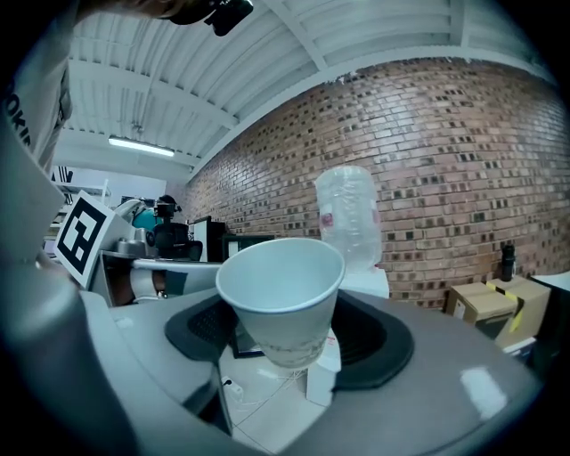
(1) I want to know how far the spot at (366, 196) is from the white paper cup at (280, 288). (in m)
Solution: 0.488 m
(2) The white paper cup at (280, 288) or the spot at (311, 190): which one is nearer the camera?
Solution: the white paper cup at (280, 288)
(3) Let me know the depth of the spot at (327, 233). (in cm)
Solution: 51.4 cm
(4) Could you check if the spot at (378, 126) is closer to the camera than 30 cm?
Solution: no
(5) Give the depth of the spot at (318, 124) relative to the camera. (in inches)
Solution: 35.8 in
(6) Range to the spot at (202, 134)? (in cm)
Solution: 184.5 cm
